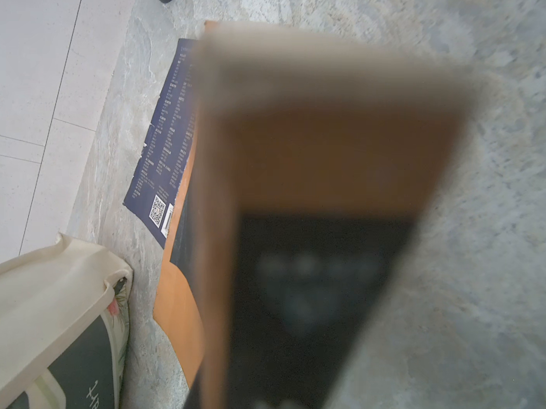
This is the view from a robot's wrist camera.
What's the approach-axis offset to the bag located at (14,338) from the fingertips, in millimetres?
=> That'd be 67 millimetres.
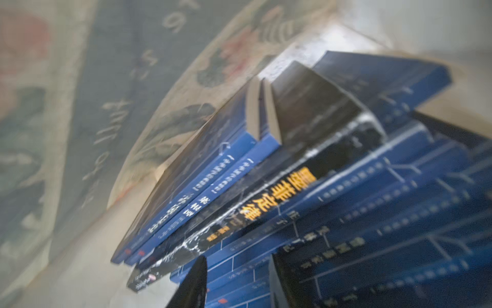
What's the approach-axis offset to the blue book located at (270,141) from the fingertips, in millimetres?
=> That'd be 7 millimetres.
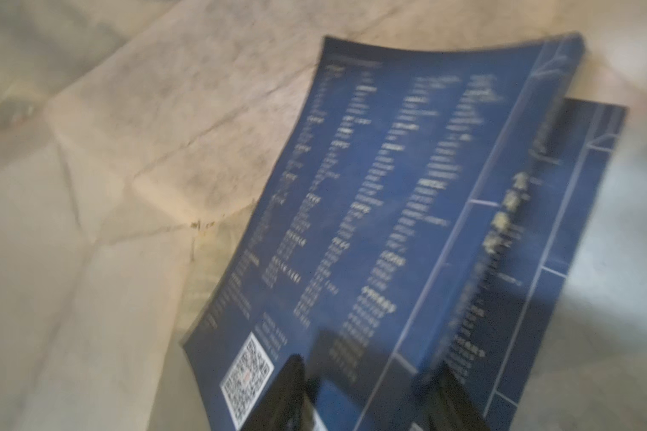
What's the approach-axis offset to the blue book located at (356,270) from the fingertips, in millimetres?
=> That'd be 19 millimetres.
